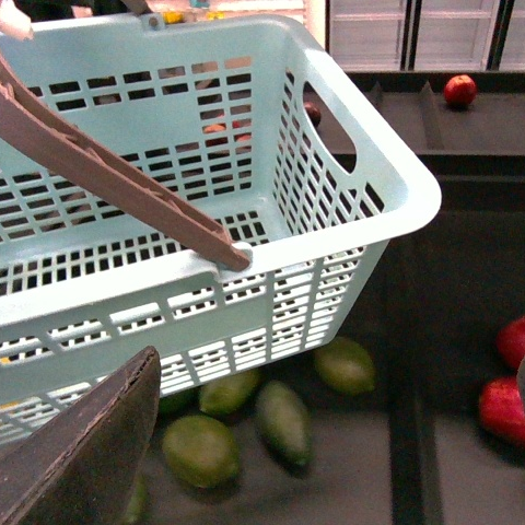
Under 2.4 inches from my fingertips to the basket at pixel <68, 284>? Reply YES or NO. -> NO
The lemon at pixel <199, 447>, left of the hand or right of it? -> left
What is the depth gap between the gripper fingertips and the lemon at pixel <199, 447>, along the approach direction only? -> 17.9 centimeters
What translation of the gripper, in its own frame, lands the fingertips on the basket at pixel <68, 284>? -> left: 10.8 centimeters, down: 2.8 centimeters and forward: 7.9 centimeters
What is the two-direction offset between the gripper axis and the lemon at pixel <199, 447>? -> left: 10.1 centimeters and down: 26.4 centimeters
